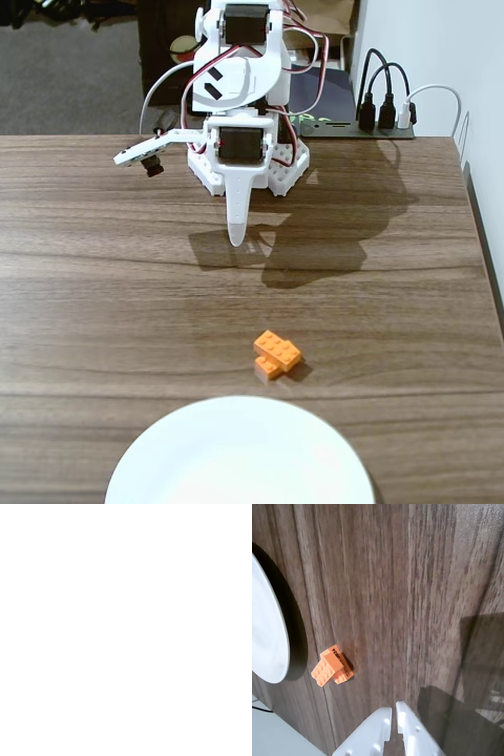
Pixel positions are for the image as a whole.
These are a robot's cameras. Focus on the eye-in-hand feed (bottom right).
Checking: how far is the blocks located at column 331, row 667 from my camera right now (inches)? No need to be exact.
Roughly 6 inches
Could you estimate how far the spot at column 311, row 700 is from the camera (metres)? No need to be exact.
Roughly 0.25 metres
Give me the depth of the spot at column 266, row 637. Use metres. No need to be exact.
Roughly 0.25 metres
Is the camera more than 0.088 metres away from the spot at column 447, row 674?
Yes
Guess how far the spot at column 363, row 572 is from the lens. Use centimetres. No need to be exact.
Roughly 13 centimetres
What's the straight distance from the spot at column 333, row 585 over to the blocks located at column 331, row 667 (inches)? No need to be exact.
Roughly 3 inches
